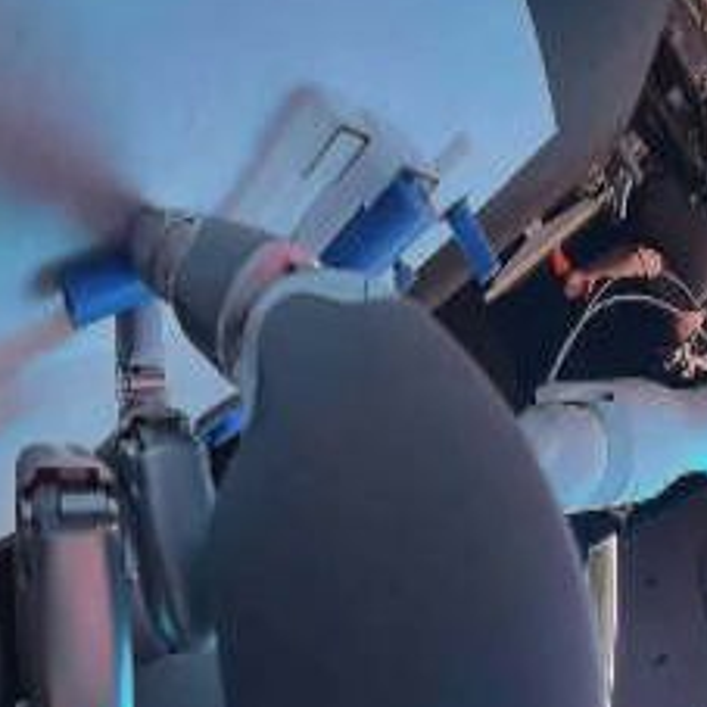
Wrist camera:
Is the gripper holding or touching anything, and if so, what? It can't be made out clearly whether the gripper is holding or touching anything.
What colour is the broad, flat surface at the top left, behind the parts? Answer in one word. Blue
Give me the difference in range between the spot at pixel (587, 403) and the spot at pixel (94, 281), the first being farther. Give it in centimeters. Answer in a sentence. Depth-wise, the spot at pixel (587, 403) exceeds the spot at pixel (94, 281) by 32.4 cm.
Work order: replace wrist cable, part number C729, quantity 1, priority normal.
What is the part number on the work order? The part number is C729.
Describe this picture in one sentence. A blurry, tilted close-up shows large smooth grey parts that look like sections of robot arms, with several blue pieces, a pale plate with a slot, and some cables around them.
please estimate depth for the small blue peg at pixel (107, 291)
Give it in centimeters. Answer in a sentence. Measured from the camera, the small blue peg at pixel (107, 291) is 10.2 cm away.
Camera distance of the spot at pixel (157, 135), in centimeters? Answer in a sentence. In this image, the depth of the spot at pixel (157, 135) is roughly 8.8 cm.
